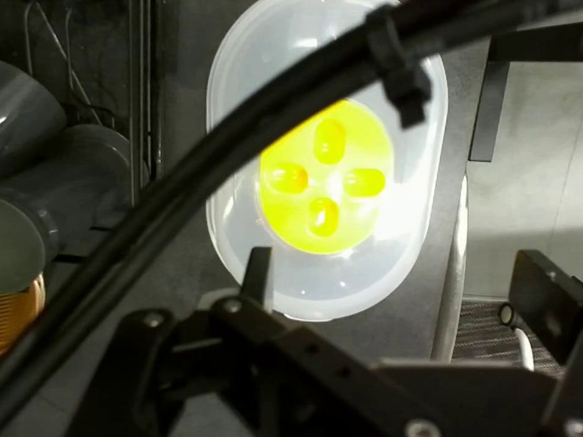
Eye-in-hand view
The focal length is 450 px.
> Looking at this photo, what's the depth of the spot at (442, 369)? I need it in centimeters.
9.4 cm
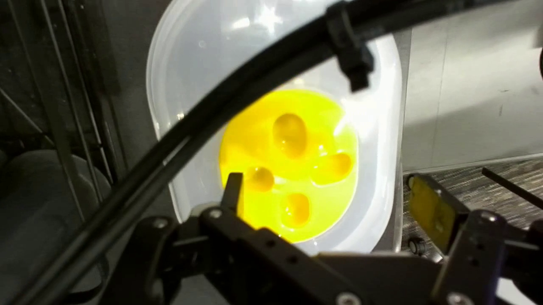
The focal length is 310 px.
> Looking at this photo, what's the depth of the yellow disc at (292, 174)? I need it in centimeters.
19.5 cm
